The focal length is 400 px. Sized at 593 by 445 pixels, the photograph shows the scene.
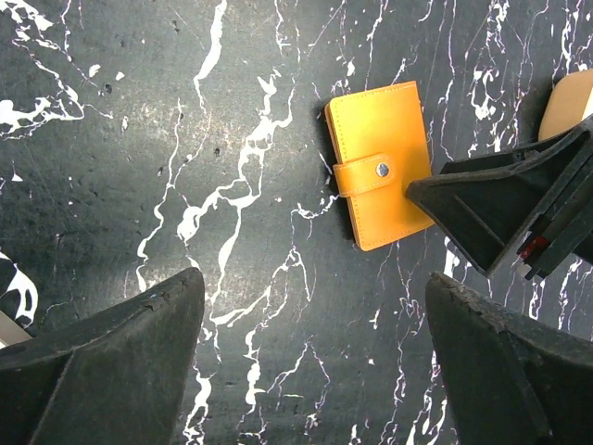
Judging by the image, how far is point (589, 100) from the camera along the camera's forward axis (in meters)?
0.321

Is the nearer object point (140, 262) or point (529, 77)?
point (140, 262)

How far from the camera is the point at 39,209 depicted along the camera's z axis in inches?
8.10

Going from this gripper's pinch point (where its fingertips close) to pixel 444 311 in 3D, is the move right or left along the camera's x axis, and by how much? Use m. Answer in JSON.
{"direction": "right", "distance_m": 0.039}

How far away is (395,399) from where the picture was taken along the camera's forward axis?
1.078 ft

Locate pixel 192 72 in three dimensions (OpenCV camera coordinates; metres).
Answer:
(-0.058, -0.084, 0.228)

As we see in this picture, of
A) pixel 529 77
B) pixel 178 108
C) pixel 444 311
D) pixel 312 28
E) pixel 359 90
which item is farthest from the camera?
pixel 529 77

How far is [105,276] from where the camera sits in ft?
0.730

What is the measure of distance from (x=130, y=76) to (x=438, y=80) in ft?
0.718

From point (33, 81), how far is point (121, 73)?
0.039 m

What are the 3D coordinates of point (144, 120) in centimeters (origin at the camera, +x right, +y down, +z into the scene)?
(-8.2, -5.5, 22.1)

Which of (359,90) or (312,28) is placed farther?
(359,90)

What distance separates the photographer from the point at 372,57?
27.6 cm

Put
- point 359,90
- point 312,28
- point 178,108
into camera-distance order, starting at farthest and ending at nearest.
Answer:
point 359,90
point 312,28
point 178,108

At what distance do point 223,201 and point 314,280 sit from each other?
3.34 inches

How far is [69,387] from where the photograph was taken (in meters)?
0.070

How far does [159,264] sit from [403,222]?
0.163 metres

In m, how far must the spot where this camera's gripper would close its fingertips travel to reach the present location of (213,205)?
0.113

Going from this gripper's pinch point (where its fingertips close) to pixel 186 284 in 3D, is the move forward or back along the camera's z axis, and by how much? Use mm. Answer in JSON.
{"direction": "back", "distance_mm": 21}

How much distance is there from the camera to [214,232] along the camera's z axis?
245 millimetres

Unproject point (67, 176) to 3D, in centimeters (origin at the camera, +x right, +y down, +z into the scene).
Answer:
(-11.6, -2.3, 20.9)

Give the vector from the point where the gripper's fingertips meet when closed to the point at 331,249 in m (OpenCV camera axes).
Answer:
(0.018, 0.000, 0.133)

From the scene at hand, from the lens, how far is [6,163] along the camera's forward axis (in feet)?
0.649

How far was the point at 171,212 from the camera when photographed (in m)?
0.233

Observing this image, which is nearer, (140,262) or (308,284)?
(140,262)

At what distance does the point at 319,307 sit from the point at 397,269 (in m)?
0.072

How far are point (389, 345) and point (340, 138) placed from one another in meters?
0.171
